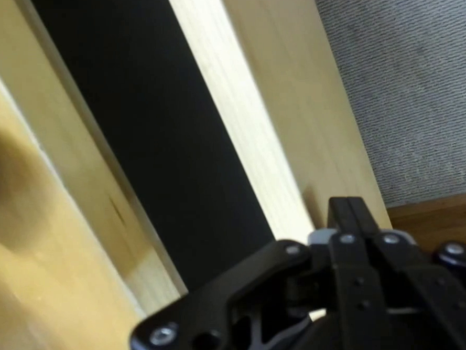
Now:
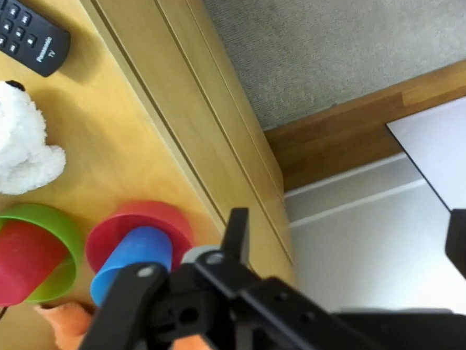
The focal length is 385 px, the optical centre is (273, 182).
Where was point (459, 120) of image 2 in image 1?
out of view
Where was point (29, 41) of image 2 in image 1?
out of view
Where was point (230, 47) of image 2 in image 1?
[357, 100]
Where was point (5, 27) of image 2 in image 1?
out of view
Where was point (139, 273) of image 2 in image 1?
on the gripper
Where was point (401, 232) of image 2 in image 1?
out of view
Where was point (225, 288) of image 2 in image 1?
on the gripper
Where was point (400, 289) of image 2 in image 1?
out of view
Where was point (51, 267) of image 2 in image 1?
out of view
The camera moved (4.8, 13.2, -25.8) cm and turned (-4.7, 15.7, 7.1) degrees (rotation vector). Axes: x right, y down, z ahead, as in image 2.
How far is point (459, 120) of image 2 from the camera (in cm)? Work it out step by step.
Same point in image 1: out of view, so can't triangulate
Depth by eye ≈ 121.1 cm
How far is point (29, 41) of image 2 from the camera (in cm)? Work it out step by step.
Same point in image 1: out of view, so can't triangulate
Depth by eye ≈ 34.2 cm
